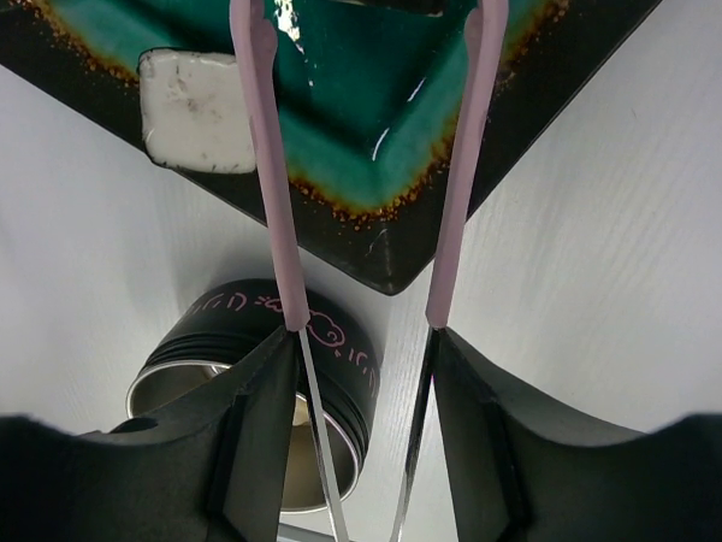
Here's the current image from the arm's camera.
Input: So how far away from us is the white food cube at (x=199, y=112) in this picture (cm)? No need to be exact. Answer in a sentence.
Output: In this image, the depth of the white food cube at (x=199, y=112) is roughly 16 cm.
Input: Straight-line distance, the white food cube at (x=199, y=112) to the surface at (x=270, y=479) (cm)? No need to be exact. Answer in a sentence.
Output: Taking depth into account, the white food cube at (x=199, y=112) and the surface at (x=270, y=479) are 12 cm apart.
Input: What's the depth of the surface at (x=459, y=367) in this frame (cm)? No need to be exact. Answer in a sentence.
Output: The range from the camera to the surface at (x=459, y=367) is 11 cm.
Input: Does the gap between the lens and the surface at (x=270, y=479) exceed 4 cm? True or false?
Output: true
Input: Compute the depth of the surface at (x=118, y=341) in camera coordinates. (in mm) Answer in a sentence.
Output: The range from the camera to the surface at (x=118, y=341) is 308 mm.
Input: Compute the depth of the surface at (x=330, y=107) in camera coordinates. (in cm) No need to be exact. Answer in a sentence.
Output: The range from the camera to the surface at (x=330, y=107) is 18 cm.
